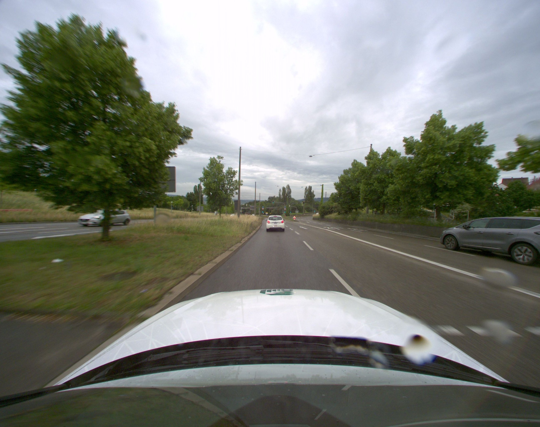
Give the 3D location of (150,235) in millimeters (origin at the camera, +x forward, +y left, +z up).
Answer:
(10587, 6480, -1191)

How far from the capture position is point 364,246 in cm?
969

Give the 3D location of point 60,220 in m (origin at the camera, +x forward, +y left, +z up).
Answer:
(22.09, 23.33, -0.93)

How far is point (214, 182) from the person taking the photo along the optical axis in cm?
2408

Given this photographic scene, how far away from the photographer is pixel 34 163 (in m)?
6.54

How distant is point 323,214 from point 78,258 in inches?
2035

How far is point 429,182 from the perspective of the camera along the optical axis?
18.0 m

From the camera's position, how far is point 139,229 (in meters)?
12.6

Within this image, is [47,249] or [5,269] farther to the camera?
[47,249]

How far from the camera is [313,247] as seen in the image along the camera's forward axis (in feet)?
30.6

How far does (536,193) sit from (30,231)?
94724 millimetres

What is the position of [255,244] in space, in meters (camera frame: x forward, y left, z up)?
(10.39, 0.92, -1.62)

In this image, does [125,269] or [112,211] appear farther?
[112,211]

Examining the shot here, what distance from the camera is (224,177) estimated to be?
2527 cm

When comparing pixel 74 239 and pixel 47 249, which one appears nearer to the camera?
pixel 47 249

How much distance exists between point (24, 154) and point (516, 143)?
19002 millimetres

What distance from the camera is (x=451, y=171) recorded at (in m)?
14.7

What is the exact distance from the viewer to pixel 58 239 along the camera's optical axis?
8.24 metres

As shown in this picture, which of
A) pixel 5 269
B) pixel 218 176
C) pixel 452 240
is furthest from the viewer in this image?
pixel 218 176

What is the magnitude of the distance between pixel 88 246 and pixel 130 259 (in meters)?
2.82

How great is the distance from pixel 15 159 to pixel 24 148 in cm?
97

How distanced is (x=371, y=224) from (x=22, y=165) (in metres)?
28.6

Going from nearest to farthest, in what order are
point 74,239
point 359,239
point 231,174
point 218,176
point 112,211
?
1. point 112,211
2. point 74,239
3. point 359,239
4. point 218,176
5. point 231,174
